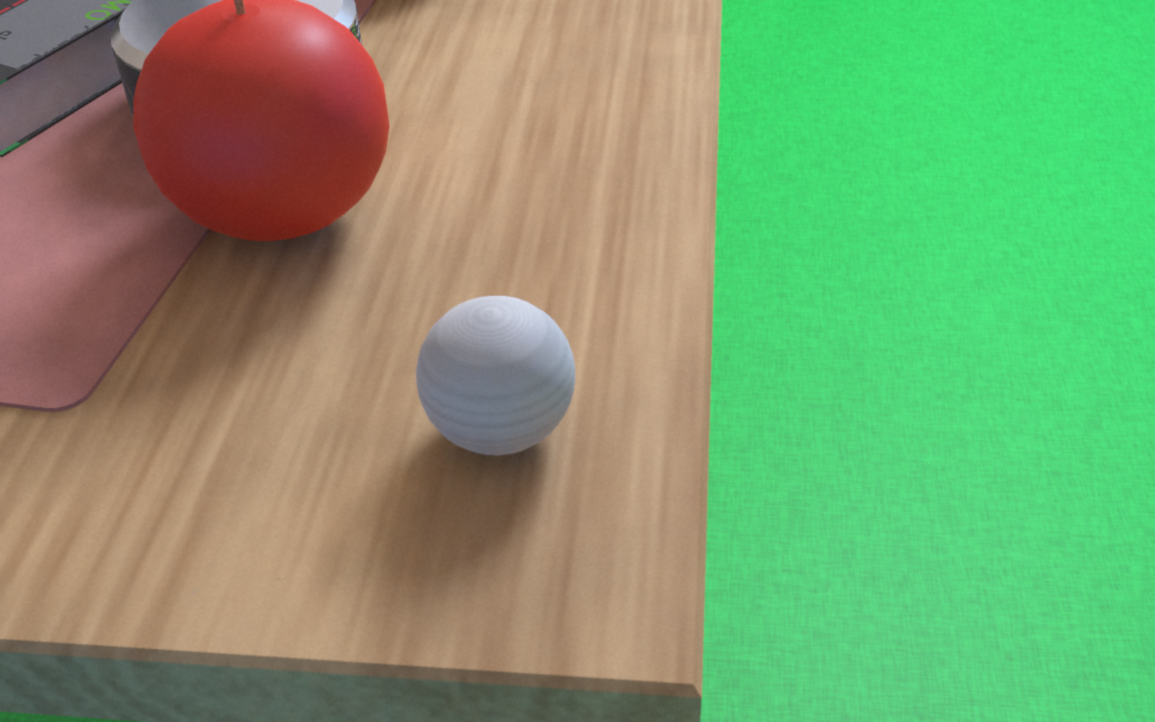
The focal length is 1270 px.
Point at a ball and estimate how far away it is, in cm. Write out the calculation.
Location: (495, 374)
Endpoints: (416, 375), (575, 375)
Span in pixels = 575 - 416 = 159 px
Actual span ≈ 3.9 cm
Distance = focal length · actual span / span in pixels = 1270 · 3.9 / 159 = 31.2 cm
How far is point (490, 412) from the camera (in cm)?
30.0
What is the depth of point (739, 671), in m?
1.03
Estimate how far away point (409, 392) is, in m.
0.34
